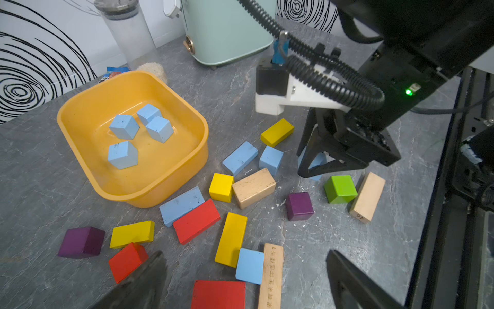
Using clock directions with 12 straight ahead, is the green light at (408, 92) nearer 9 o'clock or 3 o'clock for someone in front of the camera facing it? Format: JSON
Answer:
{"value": "9 o'clock"}
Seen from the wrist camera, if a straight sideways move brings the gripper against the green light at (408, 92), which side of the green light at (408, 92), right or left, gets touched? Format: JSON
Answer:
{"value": "left"}
